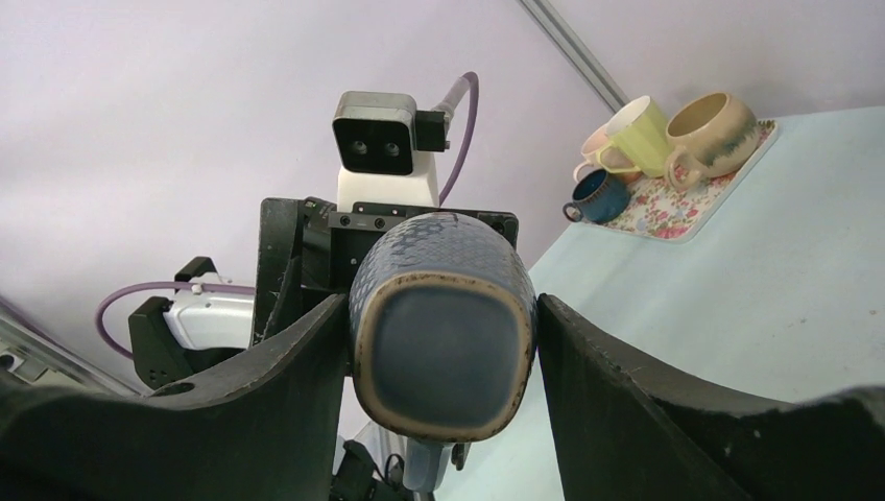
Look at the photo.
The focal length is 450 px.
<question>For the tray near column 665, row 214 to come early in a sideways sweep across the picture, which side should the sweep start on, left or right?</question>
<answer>Right</answer>
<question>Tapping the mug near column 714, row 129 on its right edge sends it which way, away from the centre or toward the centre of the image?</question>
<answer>Toward the centre</answer>
